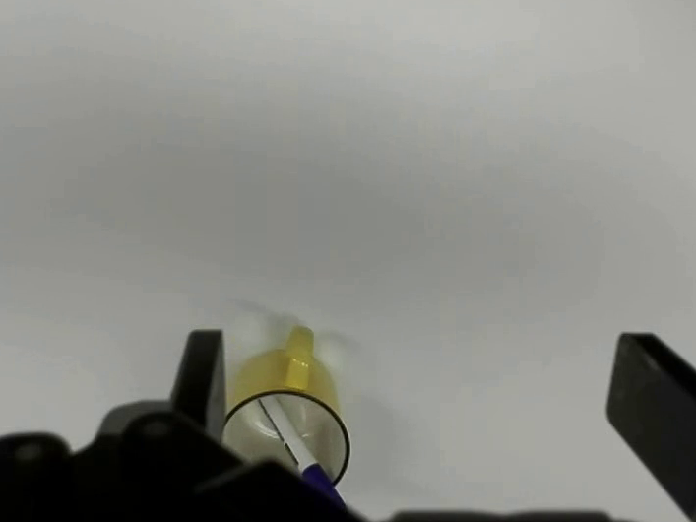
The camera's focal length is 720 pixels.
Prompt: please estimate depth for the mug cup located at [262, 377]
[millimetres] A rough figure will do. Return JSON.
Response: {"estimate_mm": 538}

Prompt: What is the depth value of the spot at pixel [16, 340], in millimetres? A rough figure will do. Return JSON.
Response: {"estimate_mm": 571}

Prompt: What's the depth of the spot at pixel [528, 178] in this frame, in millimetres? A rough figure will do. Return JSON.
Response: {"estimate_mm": 556}

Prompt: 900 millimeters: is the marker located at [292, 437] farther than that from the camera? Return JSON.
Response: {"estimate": false}

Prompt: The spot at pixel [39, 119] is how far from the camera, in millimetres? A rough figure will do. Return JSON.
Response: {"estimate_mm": 521}

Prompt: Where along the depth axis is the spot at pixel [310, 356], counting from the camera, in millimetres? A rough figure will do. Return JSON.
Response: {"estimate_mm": 557}

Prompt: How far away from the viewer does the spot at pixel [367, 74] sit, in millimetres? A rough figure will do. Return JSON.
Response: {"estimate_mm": 525}

